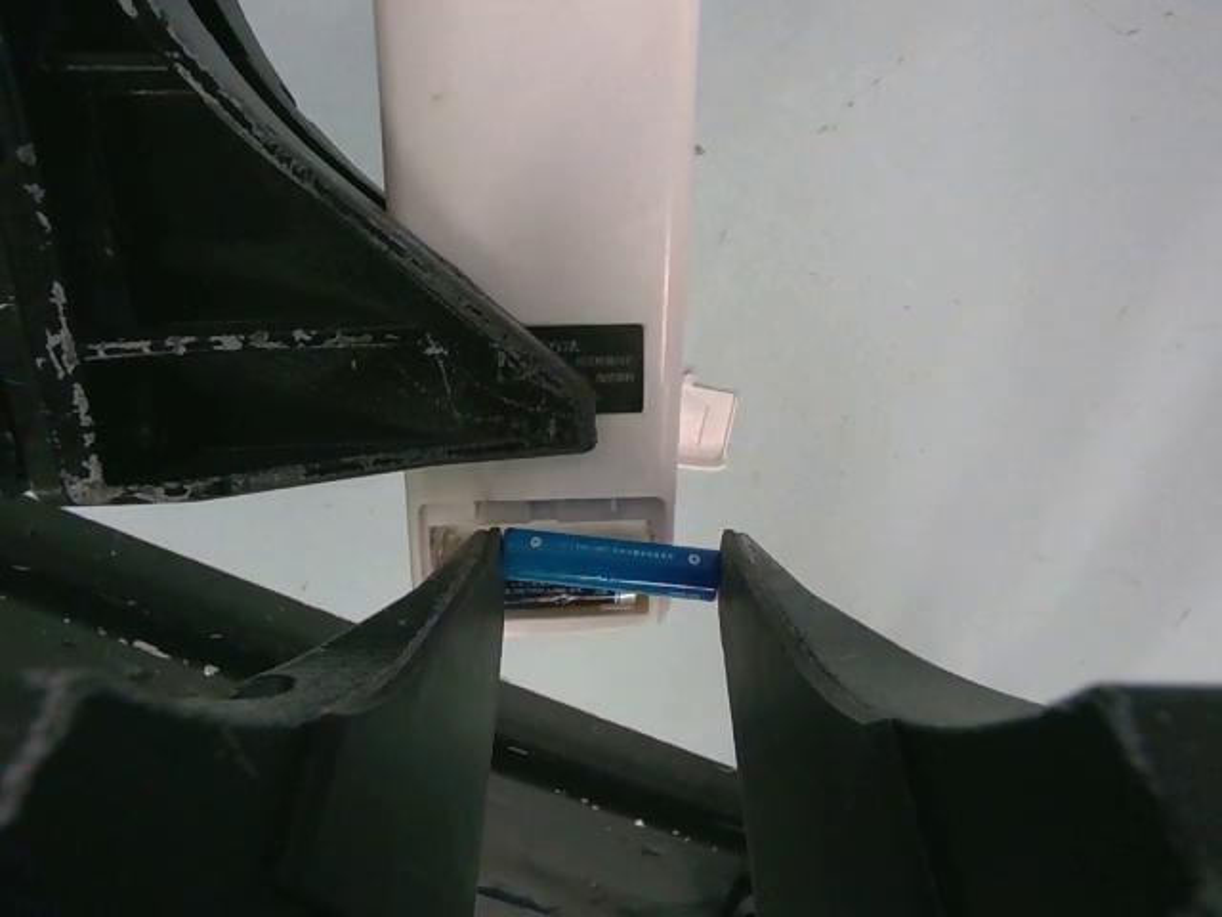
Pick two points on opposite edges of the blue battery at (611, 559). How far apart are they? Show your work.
Real size ≈ 1.0 cm
Opposite edges: (608, 590), (614, 537)
Size in the image = √((614 - 608)² + (590 - 537)²) = 53 px
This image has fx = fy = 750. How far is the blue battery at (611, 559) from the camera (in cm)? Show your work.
Depth = focal length × real size / size in the image = 750 × 1.0 / 53 = 14.2 cm
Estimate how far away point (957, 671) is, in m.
0.387
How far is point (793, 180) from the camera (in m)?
0.324
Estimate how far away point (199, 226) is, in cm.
11.5
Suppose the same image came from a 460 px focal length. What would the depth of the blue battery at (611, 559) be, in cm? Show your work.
Depth = focal length × real size / size in the image = 460 × 1.0 / 53 = 8.7 cm
